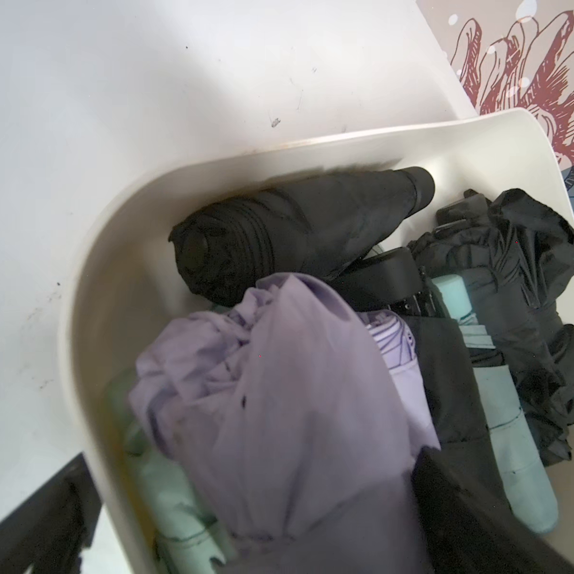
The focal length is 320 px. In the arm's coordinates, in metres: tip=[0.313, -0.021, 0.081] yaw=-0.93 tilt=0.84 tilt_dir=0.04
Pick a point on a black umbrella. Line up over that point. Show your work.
Black umbrella: at (303, 228)
Where the gripper would land: (180, 418)
Gap right in the image ≈ 0.024 m
Gap up in the image ≈ 0.074 m
Image right, in the arm's axes = (cos(yaw), sin(yaw)) = (cos(-0.93), sin(-0.93)) = (0.598, -0.802)
Image up, in the arm's axes = (-sin(yaw), cos(yaw)) = (0.802, 0.598)
Move = gap right × image right + gap up × image up = 0.024 × (0.598, -0.802) + 0.074 × (0.802, 0.598) = (0.074, 0.025) m
Target = tip + move = (0.313, -0.021) + (0.074, 0.025) = (0.387, 0.004) m
Distance to move = √(0.074² + 0.025²) = 0.078 m
Lined up already (within 0.02 m)? 0.078 ≥ 0.02, so no
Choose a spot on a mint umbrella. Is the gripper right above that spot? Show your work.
Mint umbrella: at (511, 447)
Where the gripper would land: (180, 418)
Gap right in the image ≈ 0.188 m
Gap up in the image ≈ -0.027 m
Image right, in the arm's axes = (cos(yaw), sin(yaw)) = (cos(-0.93), sin(-0.93)) = (0.598, -0.802)
Image up, in the arm's axes = (-sin(yaw), cos(yaw)) = (0.802, 0.598)
Move = gap right × image right + gap up × image up = 0.188 × (0.598, -0.802) + (-0.027) × (0.802, 0.598) = (0.091, -0.167) m
Target = tip + move = (0.313, -0.021) + (0.091, -0.167) = (0.404, -0.188) m
Distance to move = √(0.091² + (-0.167)²) = 0.190 m
Lined up (within 0.02 m)? 0.190 ≥ 0.02, so no
